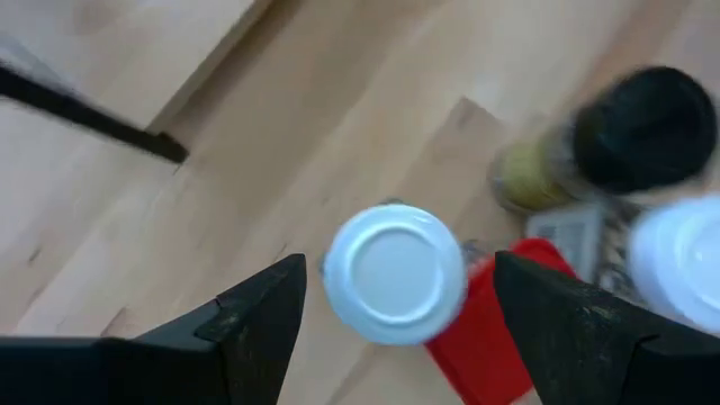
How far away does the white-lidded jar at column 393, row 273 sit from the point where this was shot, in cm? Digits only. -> 11.8
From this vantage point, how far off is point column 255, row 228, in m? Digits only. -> 0.232
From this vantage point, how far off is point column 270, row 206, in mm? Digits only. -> 233
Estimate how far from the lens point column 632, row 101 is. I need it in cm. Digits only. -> 13.1
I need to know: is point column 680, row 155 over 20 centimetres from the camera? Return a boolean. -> False
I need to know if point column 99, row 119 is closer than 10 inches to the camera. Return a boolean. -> True
